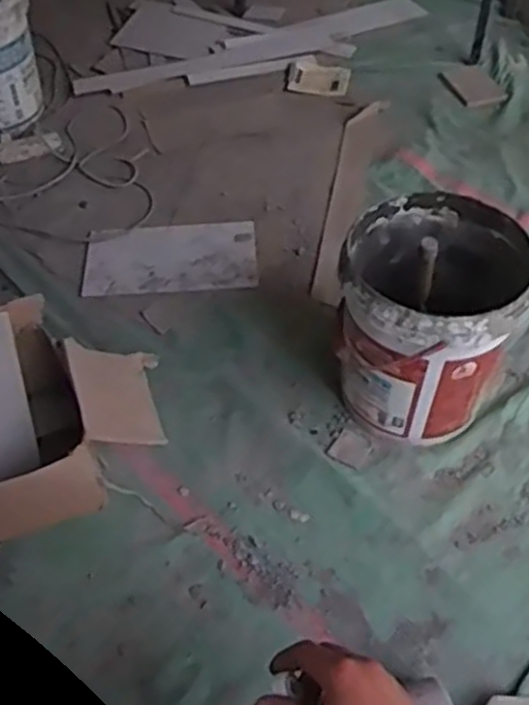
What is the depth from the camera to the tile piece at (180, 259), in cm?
174.6
